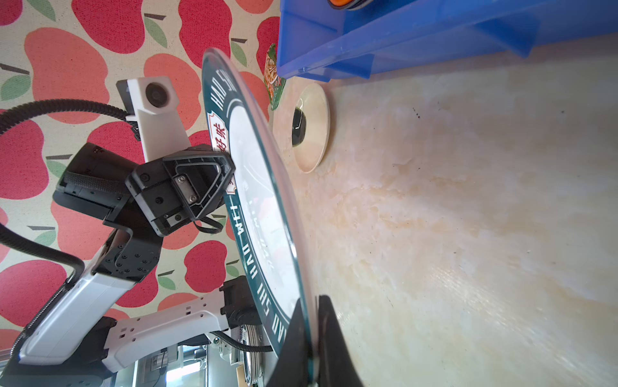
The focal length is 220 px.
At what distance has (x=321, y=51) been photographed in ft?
0.620

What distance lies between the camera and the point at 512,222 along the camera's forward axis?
0.148 meters

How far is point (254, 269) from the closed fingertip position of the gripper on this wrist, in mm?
116

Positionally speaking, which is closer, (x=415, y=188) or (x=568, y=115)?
(x=568, y=115)

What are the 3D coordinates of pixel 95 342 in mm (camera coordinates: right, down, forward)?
(-362, 246, 361)

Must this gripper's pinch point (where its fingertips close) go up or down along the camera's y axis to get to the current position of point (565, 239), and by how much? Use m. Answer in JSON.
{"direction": "up", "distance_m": 0.020}

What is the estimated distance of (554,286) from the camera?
13.1cm

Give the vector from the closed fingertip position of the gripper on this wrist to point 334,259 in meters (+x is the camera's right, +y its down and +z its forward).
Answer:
(0.037, 0.062, 0.254)

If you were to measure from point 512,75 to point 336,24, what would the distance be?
9.62 inches

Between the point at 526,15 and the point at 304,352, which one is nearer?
the point at 304,352

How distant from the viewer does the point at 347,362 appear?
2.39 inches

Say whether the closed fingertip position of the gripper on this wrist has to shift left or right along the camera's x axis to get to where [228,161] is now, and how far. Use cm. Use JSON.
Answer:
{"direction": "left", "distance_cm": 7.1}

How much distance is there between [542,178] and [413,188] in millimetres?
94

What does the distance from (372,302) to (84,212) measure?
360 mm

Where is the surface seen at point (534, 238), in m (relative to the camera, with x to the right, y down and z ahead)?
(0.142, 0.032, 0.139)

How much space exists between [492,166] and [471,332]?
4.84 inches

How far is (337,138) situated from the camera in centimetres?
34.2

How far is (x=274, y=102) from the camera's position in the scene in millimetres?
613

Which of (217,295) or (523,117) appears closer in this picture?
(523,117)

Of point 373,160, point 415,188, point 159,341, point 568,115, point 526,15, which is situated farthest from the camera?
point 159,341

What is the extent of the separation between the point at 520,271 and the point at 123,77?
78.8 cm

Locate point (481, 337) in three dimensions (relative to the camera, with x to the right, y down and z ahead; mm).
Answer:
(129, 109, 166)

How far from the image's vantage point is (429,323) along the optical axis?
8.00 inches

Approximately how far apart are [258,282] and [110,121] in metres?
0.632

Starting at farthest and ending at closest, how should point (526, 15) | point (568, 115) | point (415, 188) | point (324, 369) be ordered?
point (415, 188) → point (568, 115) → point (526, 15) → point (324, 369)

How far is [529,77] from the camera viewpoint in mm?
141

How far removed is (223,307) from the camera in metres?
0.425
